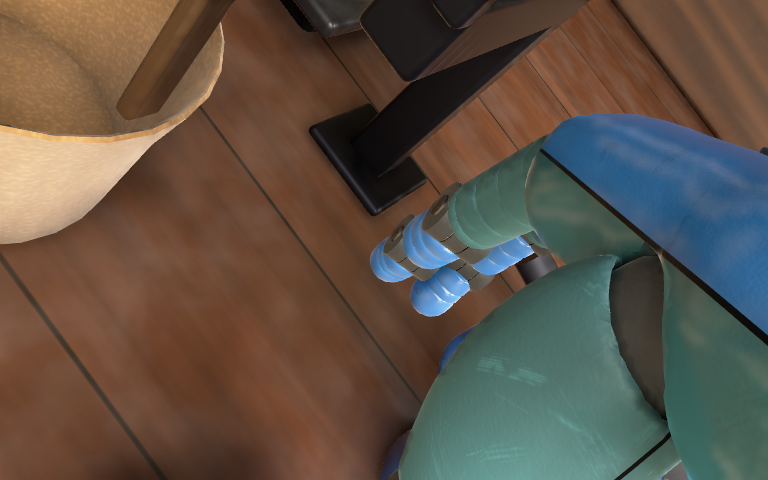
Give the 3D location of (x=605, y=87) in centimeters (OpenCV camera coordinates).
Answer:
(26.3, -18.1, 81.0)

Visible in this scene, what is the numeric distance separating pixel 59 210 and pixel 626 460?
0.25 meters

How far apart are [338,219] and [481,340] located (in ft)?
1.05

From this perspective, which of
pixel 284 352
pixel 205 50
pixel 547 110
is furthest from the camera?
pixel 547 110

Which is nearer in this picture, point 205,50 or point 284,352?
point 205,50

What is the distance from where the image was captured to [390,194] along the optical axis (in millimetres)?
438

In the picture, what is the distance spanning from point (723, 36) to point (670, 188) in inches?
38.77

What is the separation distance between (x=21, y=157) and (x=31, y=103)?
112 millimetres

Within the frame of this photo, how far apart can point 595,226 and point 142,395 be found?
23.4 cm

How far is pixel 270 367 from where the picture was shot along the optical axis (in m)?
0.33

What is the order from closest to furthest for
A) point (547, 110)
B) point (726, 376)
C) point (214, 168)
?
point (726, 376) < point (214, 168) < point (547, 110)

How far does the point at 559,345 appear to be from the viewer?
83mm

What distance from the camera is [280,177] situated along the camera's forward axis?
394 mm

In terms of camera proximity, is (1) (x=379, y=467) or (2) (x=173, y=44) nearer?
(2) (x=173, y=44)

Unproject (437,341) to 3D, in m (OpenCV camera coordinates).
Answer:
(0.032, 0.061, 0.411)

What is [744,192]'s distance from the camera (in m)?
0.08

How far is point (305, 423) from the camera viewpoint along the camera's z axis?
12.80 inches

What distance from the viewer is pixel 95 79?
1.106ft

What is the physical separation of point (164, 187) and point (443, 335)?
185 mm

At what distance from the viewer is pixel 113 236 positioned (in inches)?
12.16

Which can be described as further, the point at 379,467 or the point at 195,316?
the point at 379,467

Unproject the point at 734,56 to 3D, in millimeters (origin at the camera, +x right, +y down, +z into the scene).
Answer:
(481, -252, 935)

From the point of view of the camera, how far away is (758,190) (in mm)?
77
